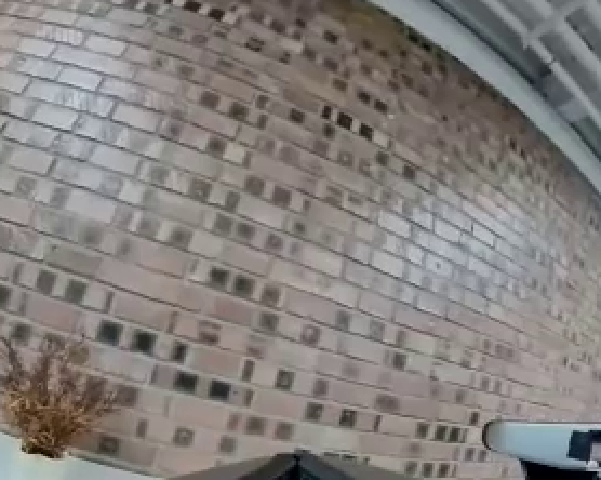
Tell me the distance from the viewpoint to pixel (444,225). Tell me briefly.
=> The range from the camera to pixel (444,225) is 99.0 cm.
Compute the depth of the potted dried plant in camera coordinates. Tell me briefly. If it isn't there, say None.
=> Along the camera's viewing axis, the potted dried plant is 36.2 cm out.
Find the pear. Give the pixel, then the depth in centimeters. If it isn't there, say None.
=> None
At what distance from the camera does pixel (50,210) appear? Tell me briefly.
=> From the viewpoint of this photo, pixel (50,210) is 61.5 cm away.
